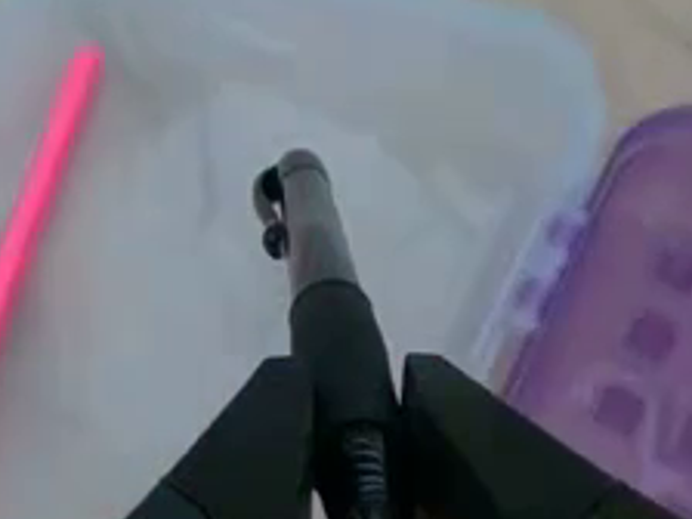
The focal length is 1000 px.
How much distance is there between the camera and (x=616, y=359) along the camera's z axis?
8.40 inches

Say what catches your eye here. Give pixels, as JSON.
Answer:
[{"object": "barrel", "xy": [347, 495]}, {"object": "black pen", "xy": [310, 295]}]

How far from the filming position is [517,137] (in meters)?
0.23

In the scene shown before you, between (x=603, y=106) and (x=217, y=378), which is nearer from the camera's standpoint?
(x=217, y=378)

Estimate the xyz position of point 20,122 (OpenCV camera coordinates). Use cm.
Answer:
(-8.1, -3.4, 24.0)

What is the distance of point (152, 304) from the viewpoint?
22.3 centimetres

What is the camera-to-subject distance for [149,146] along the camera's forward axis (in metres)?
0.24

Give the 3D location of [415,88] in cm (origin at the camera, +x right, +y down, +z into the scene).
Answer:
(1.6, -4.1, 24.0)

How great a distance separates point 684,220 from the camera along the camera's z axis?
0.734 feet

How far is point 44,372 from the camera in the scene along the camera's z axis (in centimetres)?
21.9

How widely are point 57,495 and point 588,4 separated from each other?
16.8cm

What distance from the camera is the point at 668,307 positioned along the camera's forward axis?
0.22 meters

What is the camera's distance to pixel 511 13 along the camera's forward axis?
0.807 feet

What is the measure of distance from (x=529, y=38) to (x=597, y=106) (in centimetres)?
2.5

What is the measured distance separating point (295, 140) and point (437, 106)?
0.03 m

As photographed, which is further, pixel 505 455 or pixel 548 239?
pixel 548 239

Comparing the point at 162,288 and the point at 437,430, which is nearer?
the point at 437,430

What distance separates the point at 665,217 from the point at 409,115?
0.200 feet
